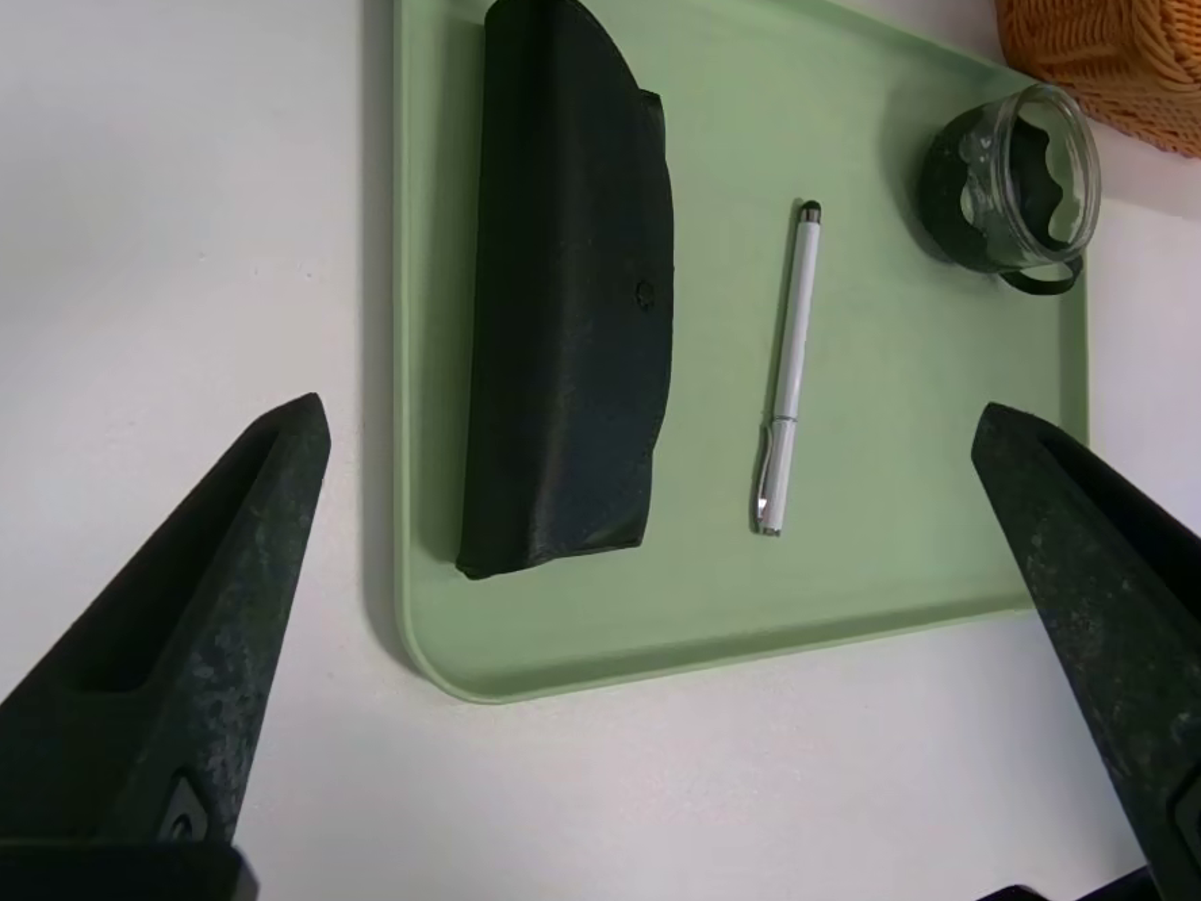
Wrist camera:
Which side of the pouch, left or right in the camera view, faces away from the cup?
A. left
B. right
A
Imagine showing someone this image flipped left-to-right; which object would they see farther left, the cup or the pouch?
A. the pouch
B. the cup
B
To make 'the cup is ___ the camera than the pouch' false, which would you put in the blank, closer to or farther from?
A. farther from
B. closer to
B
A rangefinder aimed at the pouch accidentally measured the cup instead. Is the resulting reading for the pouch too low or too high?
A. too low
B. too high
B
